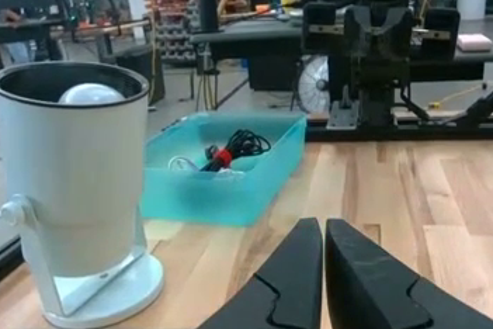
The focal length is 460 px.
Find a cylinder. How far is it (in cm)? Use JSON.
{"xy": [72, 145], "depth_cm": 31.4}
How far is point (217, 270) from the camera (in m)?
0.37
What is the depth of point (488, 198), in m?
0.42
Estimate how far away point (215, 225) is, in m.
0.43
